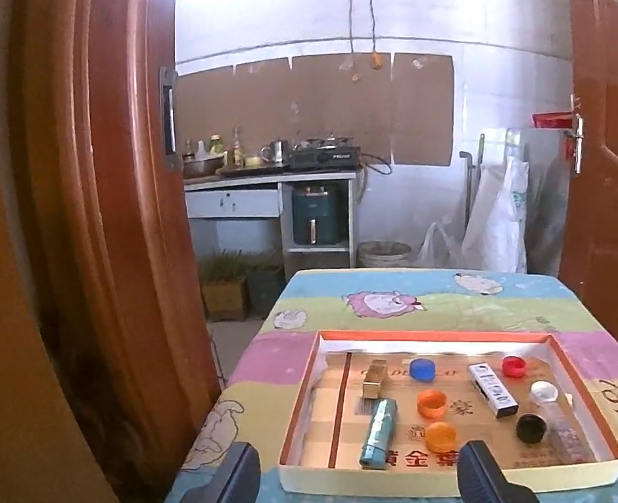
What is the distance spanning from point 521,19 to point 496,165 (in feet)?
3.607

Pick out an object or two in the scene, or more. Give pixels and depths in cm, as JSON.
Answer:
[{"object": "gold box", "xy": [375, 378], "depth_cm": 39.0}, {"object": "teal tube", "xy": [379, 442], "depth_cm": 31.6}, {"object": "blue cap", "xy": [422, 370], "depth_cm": 42.0}, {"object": "shallow cardboard tray", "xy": [398, 482], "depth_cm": 26.3}, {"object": "red cap", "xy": [514, 367], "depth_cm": 42.0}, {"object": "black cap", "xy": [530, 427], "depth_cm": 30.7}]

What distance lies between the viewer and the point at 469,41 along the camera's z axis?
1954 millimetres

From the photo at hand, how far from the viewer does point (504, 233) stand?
148.6 cm

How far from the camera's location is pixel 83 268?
269 millimetres

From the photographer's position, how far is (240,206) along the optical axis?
189.9 cm

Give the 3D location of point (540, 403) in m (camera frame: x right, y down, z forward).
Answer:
(0.237, 0.147, 0.342)

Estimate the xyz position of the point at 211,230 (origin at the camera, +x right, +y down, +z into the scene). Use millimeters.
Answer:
(-541, -128, 2210)

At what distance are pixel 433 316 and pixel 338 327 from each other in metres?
0.143

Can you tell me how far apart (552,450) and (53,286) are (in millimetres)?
453

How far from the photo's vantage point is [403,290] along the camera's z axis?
2.254 feet

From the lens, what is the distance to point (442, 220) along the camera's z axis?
7.184ft

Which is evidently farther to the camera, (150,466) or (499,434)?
(499,434)

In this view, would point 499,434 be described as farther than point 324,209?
No

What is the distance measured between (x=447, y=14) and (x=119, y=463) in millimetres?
2446

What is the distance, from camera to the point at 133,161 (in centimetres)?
30.4

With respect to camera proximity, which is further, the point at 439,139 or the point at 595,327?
the point at 439,139

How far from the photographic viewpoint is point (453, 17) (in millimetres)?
1933
